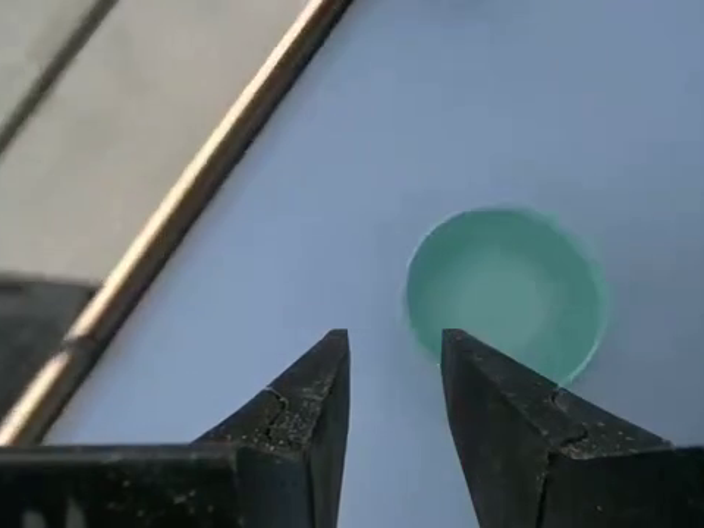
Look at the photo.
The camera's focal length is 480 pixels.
1. Along the optical axis, what's the offset from point (632, 434) to point (292, 286)? Answer in centimetres. Round it.
40 cm.
2. How much is the distance from the bowl near (506, 294) to point (632, 434)? Answer in centimetres. Round it.
38 cm.
3. For this image, determine the depth of the bowl near (506, 294). Answer in centimetres. Round it.
43 cm.
4. Report the depth value at point (398, 489). Answer in centimetres. Round it.
40 cm.
5. What's the camera depth reading for point (411, 204)? Answer in centimetres. Round it.
47 cm.
